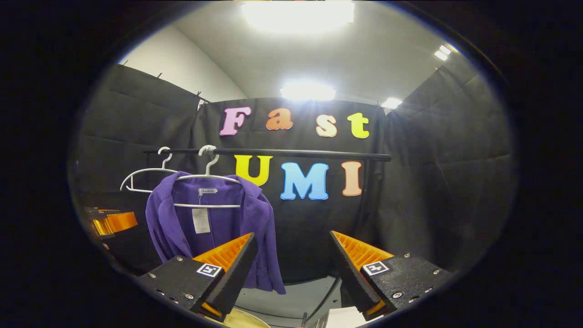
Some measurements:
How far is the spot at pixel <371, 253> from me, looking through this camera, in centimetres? About 8.4 cm
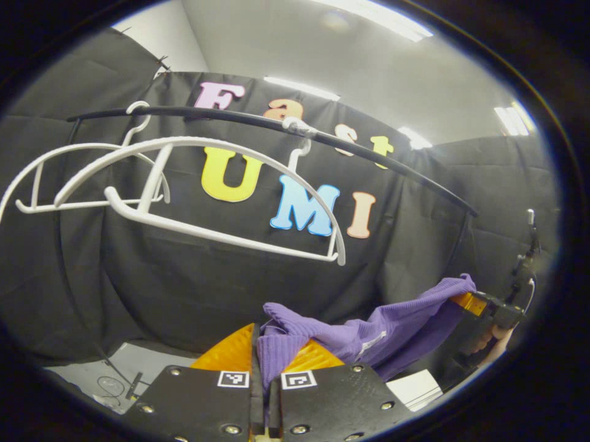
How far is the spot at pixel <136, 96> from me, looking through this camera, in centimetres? About 69.2 cm
